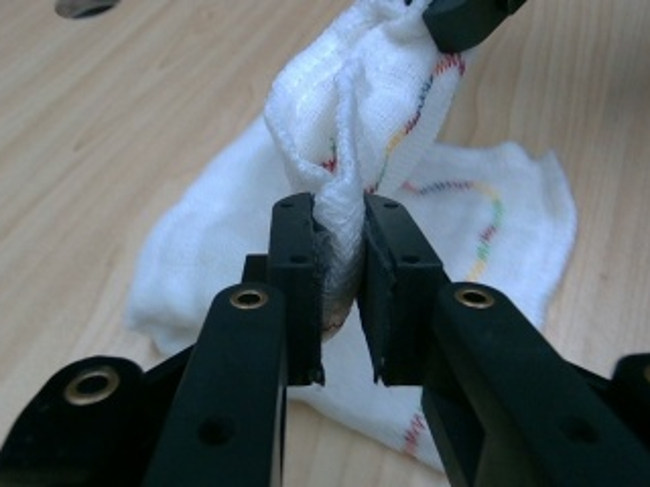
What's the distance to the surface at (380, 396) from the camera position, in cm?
Looks like 15.2 centimetres.

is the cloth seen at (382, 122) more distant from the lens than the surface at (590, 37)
nope

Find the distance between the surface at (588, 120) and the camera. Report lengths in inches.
Its depth is about 9.2 inches.

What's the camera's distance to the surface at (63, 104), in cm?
Close to 24.7 centimetres.

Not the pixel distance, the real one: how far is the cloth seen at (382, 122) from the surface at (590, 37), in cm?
It comes to 23.6 centimetres.

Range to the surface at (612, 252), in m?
Roughly 0.189 metres.

